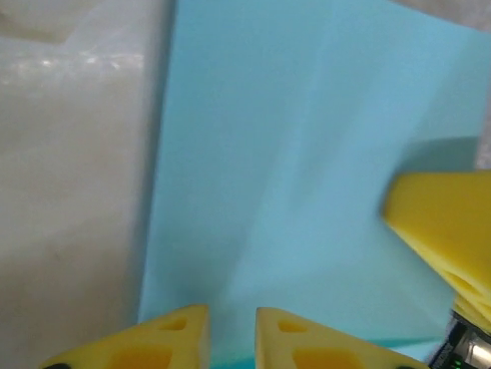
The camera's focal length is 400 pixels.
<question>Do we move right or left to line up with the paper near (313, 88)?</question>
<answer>right</answer>
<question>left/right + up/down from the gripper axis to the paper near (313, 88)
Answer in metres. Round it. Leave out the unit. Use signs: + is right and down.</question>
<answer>0.02, -0.05</answer>
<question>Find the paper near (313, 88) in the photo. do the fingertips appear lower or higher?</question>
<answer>lower</answer>
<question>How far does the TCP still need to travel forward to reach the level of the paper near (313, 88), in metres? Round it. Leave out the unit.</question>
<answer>0.04</answer>
